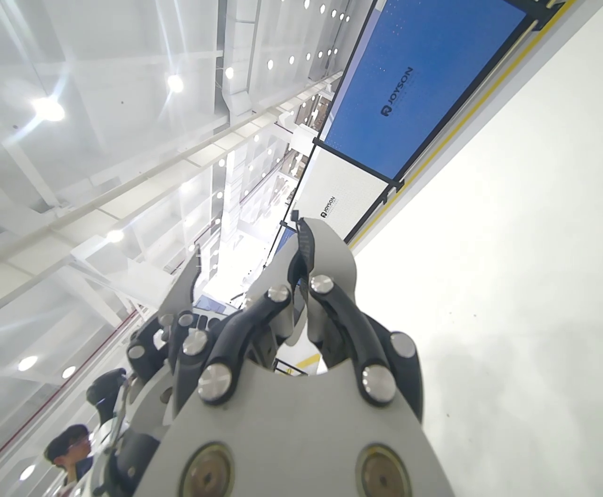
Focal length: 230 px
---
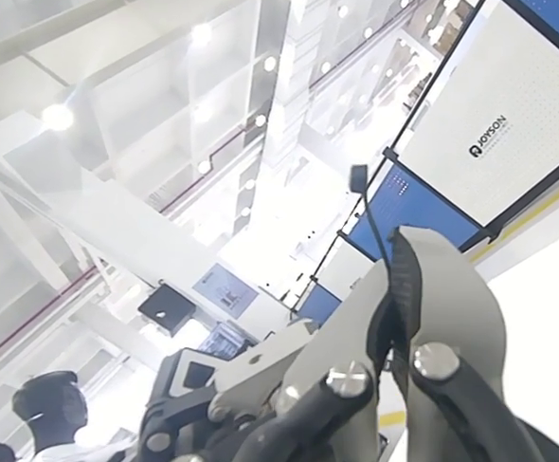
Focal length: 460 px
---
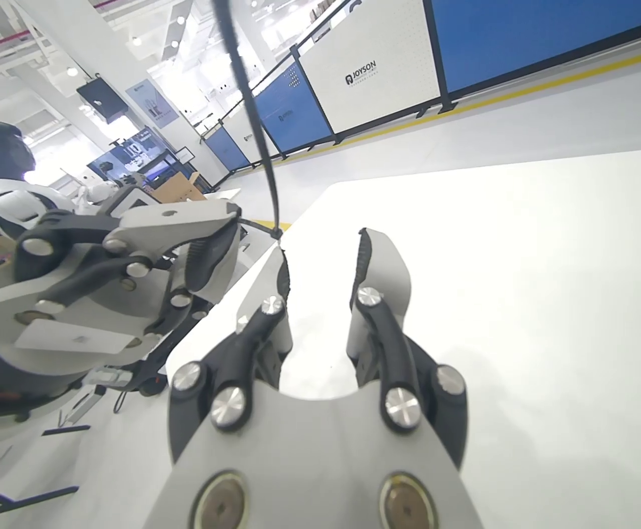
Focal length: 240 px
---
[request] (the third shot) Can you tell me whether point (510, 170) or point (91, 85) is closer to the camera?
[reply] Point (510, 170)
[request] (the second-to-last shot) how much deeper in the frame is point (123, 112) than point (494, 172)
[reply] 5.95 m
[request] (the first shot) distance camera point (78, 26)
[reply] 4.97 m
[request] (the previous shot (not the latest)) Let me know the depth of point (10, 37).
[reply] 7.50 m
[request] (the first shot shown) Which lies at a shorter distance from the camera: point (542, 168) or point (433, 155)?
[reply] Point (542, 168)
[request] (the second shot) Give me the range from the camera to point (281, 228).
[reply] 9.87 m
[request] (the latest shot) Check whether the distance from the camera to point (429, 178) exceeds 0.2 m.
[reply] Yes
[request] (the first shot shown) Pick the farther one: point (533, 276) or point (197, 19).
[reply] Point (197, 19)
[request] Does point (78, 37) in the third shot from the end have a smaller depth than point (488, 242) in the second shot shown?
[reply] No
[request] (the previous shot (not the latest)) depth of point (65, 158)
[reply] 6.83 m
